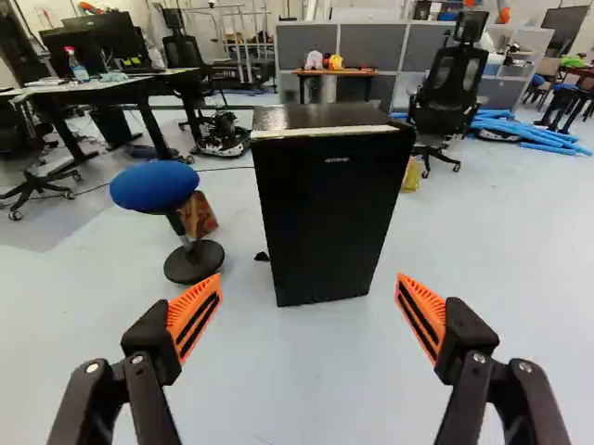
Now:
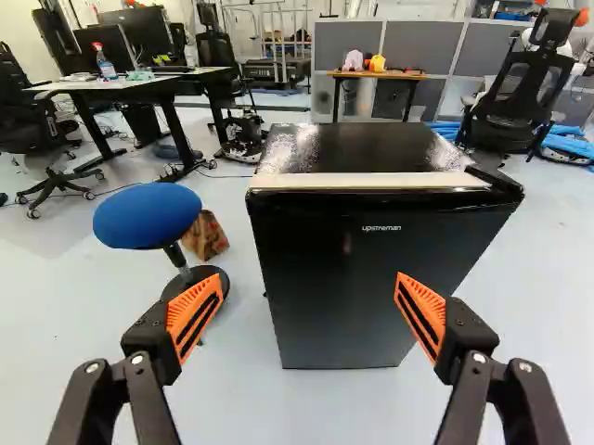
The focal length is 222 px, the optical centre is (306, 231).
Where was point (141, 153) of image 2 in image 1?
[114, 154]
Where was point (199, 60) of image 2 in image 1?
[167, 62]
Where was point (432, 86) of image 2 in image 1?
[384, 82]
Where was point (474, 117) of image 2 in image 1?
[418, 105]
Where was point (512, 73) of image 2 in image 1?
[442, 65]
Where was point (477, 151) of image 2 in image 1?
[422, 134]
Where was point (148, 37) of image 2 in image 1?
[116, 41]
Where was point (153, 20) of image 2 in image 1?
[121, 25]
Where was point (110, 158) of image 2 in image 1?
[84, 161]
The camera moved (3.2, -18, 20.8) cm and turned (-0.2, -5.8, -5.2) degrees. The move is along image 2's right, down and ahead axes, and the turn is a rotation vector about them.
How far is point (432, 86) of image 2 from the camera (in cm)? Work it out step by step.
In image 1: (384, 82)
Lens distortion: small
With the camera's turn undone = (384, 82) rotated by (0.2, 5.8, 5.2) degrees = (425, 83)
Parallax in x = 425 − 432 = -7 px, too small to triangulate
Estimated depth ≈ 258.7 cm
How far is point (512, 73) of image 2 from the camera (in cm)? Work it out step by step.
In image 1: (442, 65)
Lens distortion: too large to triangulate
Estimated depth ≈ 136.3 cm
